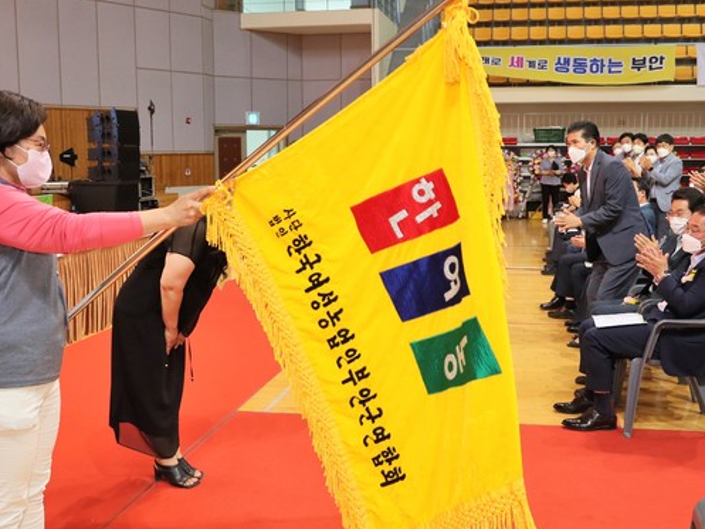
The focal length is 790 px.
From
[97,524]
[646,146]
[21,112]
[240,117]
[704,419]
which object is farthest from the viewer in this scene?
[240,117]

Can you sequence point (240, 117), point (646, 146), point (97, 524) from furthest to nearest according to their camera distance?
point (240, 117) → point (646, 146) → point (97, 524)

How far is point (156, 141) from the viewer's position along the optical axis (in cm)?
1394

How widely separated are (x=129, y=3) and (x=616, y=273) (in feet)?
35.8

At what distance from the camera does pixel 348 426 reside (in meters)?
2.30

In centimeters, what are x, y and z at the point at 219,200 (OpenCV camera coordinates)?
(-39, -19, 229)

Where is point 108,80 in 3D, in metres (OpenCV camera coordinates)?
(-4.08, -3.08, 13.17)

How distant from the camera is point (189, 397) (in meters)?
4.74

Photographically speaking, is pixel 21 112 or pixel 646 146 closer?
pixel 21 112

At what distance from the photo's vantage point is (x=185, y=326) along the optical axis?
132 inches

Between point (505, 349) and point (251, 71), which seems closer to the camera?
point (505, 349)

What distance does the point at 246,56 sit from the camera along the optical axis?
15.4 m

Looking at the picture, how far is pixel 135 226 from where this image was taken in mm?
2151

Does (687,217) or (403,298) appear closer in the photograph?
(403,298)

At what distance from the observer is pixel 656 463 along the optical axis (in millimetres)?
3707

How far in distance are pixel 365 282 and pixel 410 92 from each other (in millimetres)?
566

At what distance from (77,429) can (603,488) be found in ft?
8.72

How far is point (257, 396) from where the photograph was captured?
4.79 metres

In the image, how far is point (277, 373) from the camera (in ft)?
17.4

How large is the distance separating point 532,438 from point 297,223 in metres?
2.27

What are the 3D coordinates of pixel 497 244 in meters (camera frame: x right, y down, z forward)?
(0.42, -0.06, 2.27)

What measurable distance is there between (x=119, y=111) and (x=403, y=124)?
734 centimetres

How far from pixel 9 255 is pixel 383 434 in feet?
3.76
